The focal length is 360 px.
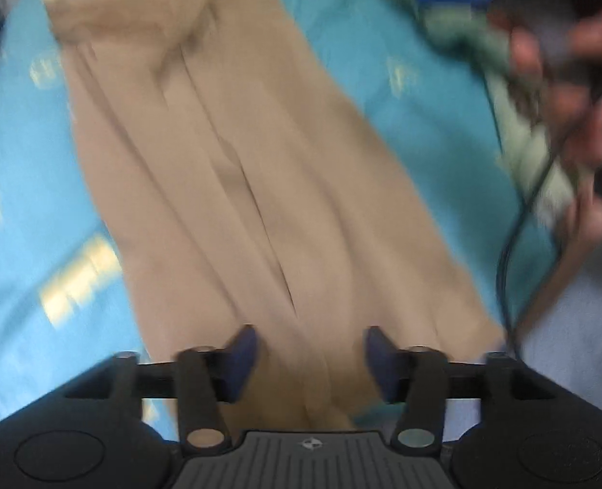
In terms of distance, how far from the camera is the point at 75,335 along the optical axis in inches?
7.53

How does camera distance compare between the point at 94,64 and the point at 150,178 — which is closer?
the point at 150,178

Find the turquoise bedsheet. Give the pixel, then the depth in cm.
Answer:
(405, 105), 33.3 cm

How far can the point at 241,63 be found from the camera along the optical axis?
318mm

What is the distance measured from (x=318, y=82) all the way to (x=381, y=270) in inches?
7.57

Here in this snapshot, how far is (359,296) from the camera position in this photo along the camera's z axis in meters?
0.22

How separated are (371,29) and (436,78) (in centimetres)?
12.1

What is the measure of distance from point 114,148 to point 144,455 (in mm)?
266

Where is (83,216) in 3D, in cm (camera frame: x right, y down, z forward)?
(-16.2, -2.1, 23.0)

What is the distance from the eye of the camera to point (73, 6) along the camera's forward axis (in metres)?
0.32

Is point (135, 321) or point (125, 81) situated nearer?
point (135, 321)

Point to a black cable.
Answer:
(502, 285)

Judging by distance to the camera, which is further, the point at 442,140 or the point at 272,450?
the point at 442,140

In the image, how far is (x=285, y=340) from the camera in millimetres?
199

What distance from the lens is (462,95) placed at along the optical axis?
1.218 feet

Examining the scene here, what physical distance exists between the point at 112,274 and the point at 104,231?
34 mm

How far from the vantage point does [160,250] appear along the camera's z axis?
0.720 ft

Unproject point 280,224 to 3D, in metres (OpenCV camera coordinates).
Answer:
(-0.013, -0.013, 0.236)

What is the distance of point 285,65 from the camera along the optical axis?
12.57 inches
